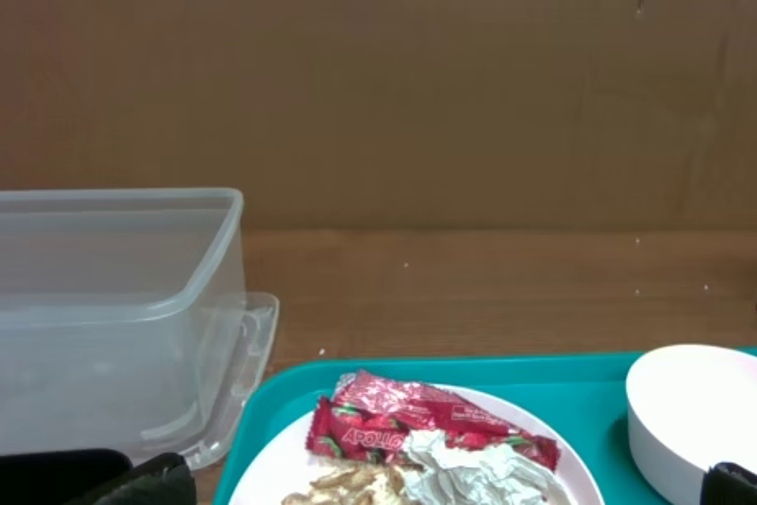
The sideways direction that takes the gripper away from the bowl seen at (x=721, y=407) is left.
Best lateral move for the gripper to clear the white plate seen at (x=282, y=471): right.
